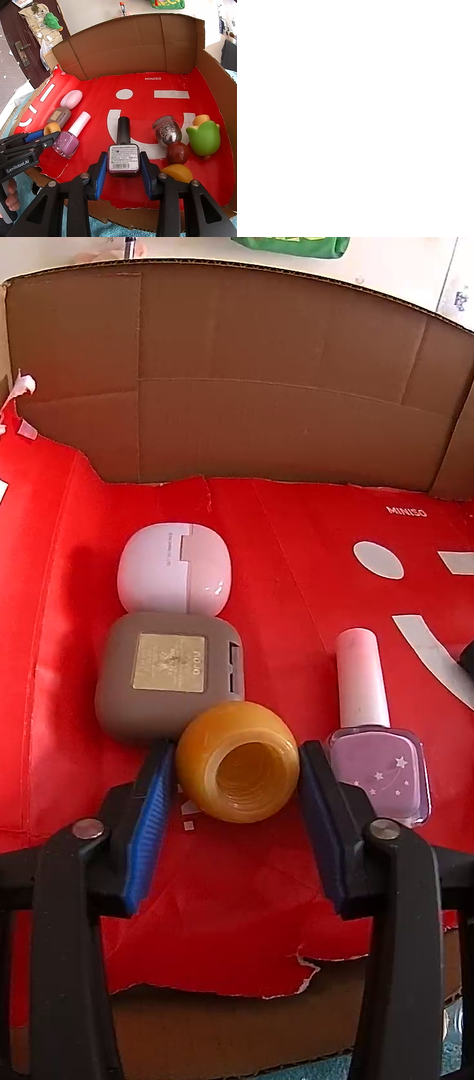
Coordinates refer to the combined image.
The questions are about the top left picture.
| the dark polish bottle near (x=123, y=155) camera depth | 4.3 in |
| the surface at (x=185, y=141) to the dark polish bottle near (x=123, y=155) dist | 3.2 in |
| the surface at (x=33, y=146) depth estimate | 4.4 in |
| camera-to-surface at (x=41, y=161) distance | 5.9 in |
